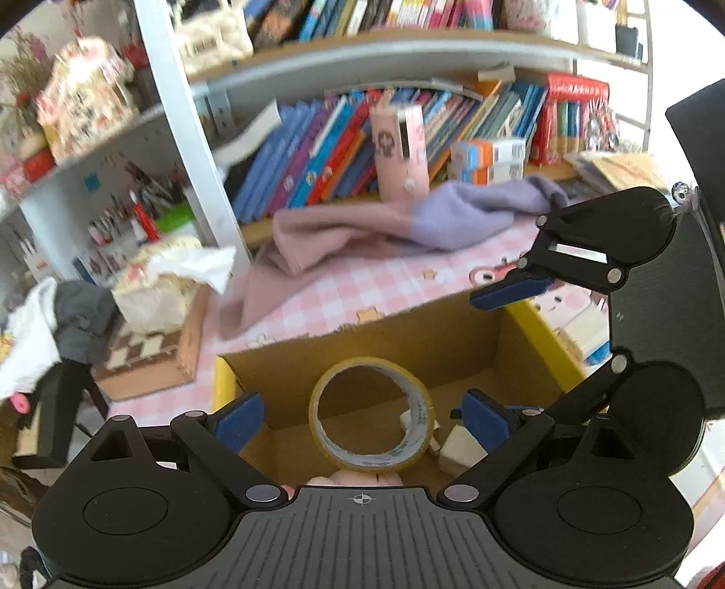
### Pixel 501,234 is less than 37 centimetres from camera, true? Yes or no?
No.

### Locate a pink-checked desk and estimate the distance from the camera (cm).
345,290, 46 centimetres

